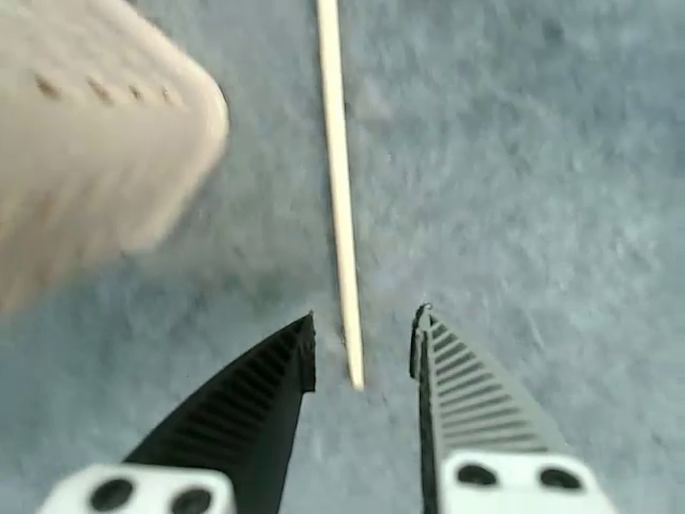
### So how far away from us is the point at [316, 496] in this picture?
8.2 inches

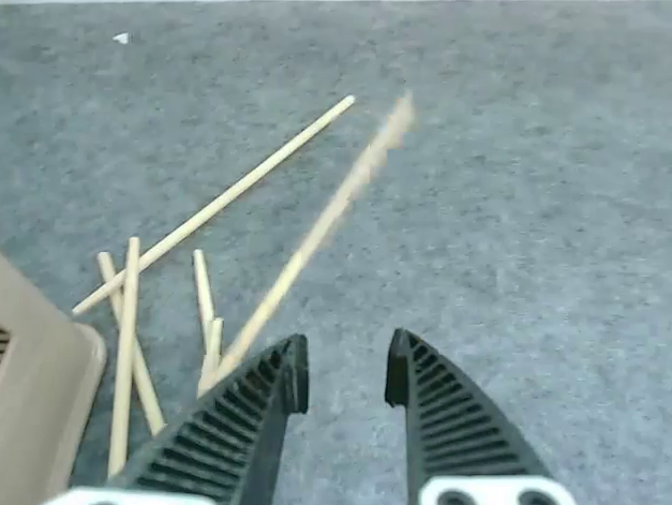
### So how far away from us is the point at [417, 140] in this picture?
10.6 inches

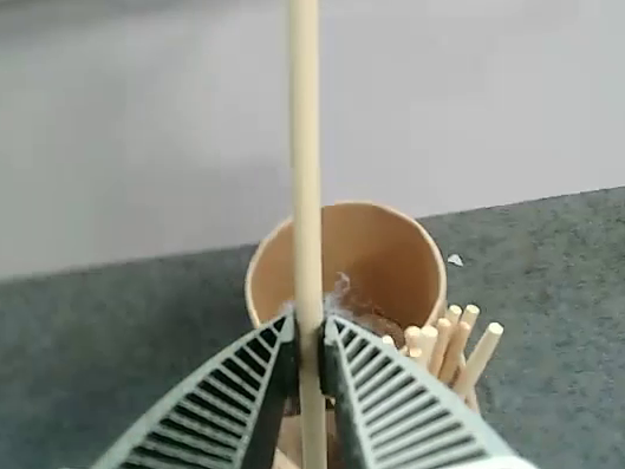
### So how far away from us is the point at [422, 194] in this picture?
16.6 inches

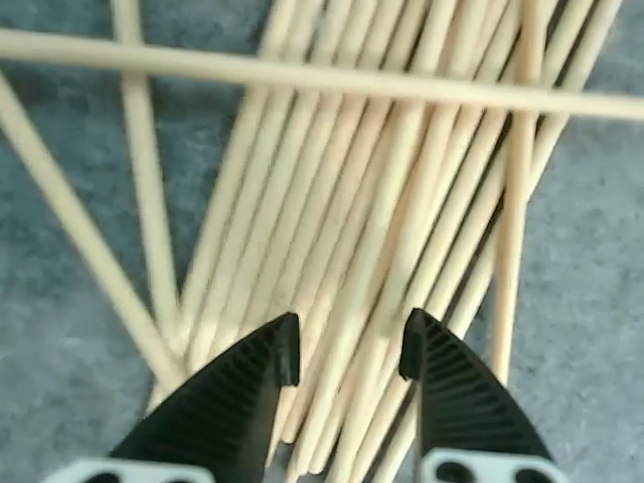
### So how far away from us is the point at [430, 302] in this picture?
5.3 inches

